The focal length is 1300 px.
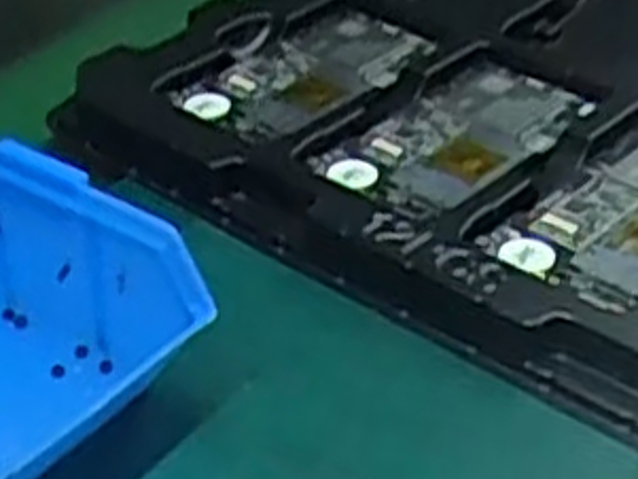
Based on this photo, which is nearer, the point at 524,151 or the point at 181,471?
the point at 181,471

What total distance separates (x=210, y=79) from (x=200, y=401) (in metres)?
0.191

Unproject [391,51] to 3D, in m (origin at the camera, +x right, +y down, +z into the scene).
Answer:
(0.033, -0.086, 0.603)

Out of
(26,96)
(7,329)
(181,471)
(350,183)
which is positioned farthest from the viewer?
(26,96)

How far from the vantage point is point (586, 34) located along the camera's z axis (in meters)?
0.696

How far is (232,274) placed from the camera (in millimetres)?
482

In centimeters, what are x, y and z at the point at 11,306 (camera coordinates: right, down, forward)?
(-10.9, 2.4, 45.9)

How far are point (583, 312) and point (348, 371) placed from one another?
0.268 ft

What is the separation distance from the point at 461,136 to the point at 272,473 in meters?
0.185

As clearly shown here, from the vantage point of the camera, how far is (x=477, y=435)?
0.419 meters

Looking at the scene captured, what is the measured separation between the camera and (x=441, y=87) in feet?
1.867

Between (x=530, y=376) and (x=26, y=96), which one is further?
(x=26, y=96)

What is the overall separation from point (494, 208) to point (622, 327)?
0.254 feet

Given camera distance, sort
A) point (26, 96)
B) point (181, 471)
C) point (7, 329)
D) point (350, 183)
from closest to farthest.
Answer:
point (181, 471) < point (7, 329) < point (350, 183) < point (26, 96)

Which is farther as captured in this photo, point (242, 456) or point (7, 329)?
point (7, 329)

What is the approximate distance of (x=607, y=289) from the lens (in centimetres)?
45.2

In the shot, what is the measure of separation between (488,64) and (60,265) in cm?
23.5

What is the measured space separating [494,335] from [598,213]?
84mm

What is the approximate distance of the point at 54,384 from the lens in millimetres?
433

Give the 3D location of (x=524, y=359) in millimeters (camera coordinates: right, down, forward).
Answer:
(68, 40, 433)

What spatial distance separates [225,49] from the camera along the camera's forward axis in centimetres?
59.1

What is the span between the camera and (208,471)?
1.340 ft

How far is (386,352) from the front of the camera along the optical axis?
0.450 m
